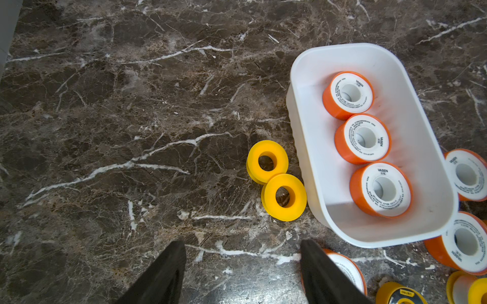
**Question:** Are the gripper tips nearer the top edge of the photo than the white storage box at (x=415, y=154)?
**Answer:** no

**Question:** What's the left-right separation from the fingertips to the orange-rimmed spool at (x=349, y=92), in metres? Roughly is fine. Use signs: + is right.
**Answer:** 0.18

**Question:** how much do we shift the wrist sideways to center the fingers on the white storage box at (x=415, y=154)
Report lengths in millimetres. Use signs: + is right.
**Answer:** 234

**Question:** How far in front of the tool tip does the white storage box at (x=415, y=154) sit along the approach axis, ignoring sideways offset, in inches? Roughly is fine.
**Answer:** 6

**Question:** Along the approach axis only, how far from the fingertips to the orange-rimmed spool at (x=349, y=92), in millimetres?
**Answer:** 229

